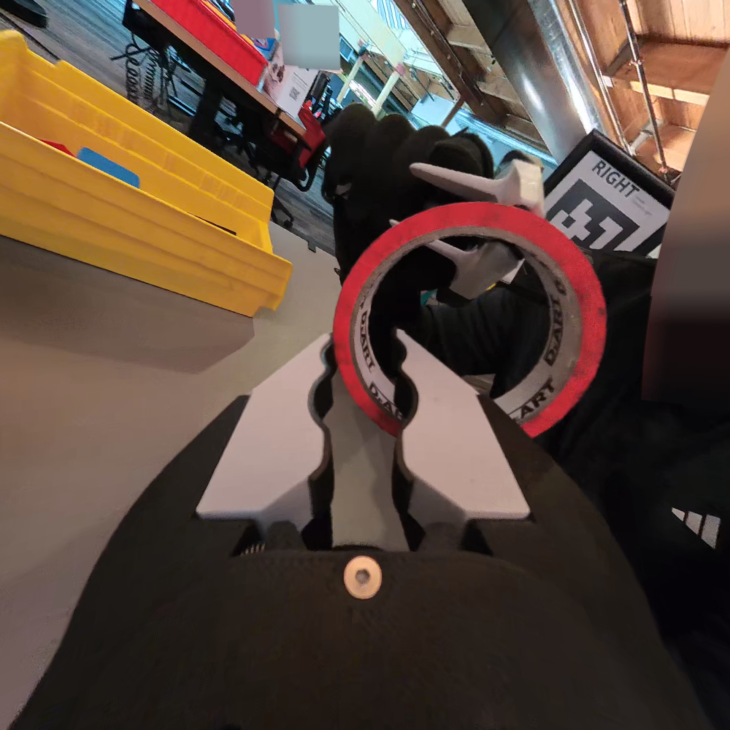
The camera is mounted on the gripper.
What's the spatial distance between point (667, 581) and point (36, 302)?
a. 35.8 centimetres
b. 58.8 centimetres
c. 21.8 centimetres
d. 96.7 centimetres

b. 58.8 centimetres

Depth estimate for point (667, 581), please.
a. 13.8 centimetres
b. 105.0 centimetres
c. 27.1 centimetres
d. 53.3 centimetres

c. 27.1 centimetres

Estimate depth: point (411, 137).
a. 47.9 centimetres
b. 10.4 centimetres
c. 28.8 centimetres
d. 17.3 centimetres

d. 17.3 centimetres

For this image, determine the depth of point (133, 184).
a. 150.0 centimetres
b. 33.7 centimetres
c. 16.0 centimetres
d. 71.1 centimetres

b. 33.7 centimetres

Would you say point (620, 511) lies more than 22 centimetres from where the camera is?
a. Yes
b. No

a. Yes

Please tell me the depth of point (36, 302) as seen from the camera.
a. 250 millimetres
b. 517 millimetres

a. 250 millimetres

